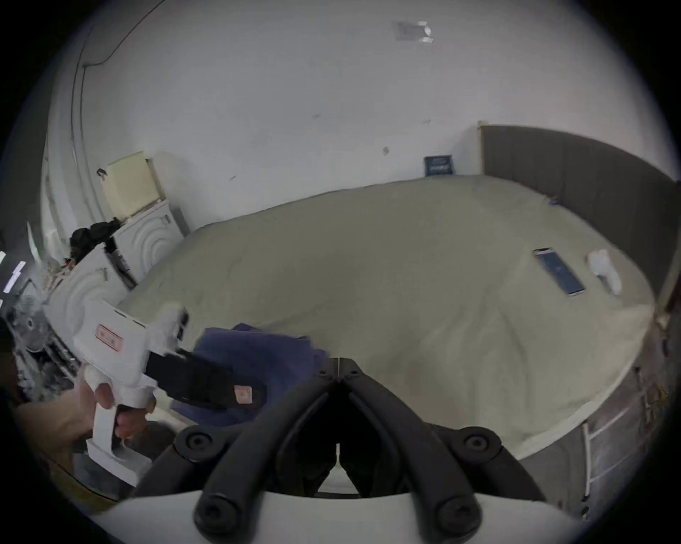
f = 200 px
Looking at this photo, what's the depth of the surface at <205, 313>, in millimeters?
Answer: 402
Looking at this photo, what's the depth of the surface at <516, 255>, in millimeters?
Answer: 325
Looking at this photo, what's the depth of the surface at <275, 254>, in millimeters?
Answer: 560
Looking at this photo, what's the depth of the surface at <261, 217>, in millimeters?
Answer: 1000
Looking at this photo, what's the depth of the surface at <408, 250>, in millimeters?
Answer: 433
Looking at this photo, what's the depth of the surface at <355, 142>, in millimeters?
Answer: 984
